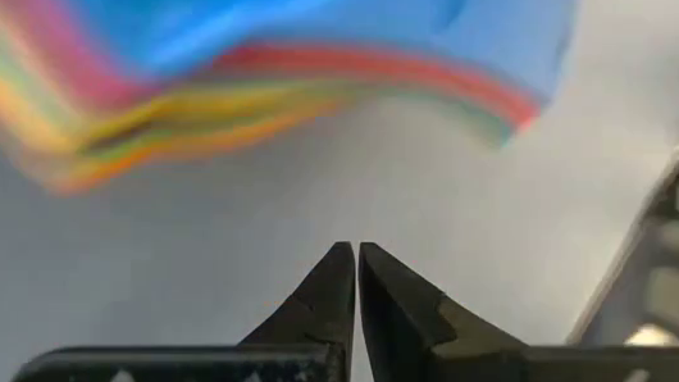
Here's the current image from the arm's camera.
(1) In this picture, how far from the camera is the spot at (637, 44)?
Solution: 0.269 m
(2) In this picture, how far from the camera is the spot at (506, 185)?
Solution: 0.211 m
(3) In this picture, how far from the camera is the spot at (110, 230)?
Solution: 0.102 m
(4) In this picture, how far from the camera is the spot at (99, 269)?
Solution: 0.101 m
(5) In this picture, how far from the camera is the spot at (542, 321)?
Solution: 0.279 m
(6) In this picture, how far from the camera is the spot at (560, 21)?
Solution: 0.207 m
